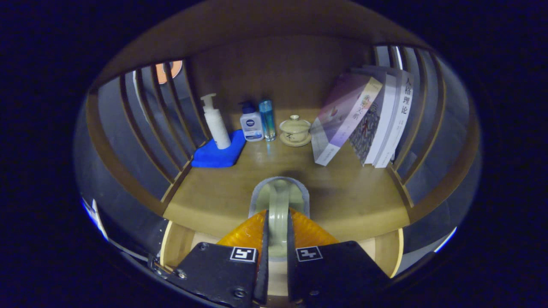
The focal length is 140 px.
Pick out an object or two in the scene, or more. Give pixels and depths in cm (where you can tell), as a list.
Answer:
- pale green cup [279,201]: 13.7 cm
- slim blue bottle [267,119]: 36.4 cm
- white pump bottle [215,122]: 33.2 cm
- wooden countertop [342,201]: 22.4 cm
- blue cloth [216,155]: 33.5 cm
- open drawer [175,244]

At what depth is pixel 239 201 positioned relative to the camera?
246 mm

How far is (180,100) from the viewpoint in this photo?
28.2 cm

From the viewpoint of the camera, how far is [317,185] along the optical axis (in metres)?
0.26

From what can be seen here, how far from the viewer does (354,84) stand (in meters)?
0.21

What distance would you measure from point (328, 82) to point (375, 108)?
0.527 ft

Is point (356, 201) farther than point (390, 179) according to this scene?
No

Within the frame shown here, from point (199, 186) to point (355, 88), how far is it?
417 millimetres

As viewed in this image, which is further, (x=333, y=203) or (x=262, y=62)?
(x=262, y=62)

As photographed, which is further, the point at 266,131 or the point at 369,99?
the point at 266,131

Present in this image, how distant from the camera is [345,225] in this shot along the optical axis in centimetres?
18.2

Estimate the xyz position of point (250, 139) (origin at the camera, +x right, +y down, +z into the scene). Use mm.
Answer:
(-82, -57, 408)

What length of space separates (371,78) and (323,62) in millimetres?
166

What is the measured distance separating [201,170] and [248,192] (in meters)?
0.17

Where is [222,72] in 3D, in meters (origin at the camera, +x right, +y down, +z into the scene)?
(-0.154, -0.267, 0.294)

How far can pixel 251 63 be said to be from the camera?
0.911 ft

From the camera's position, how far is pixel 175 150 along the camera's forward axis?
28.6cm

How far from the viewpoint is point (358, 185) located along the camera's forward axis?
24.6 centimetres
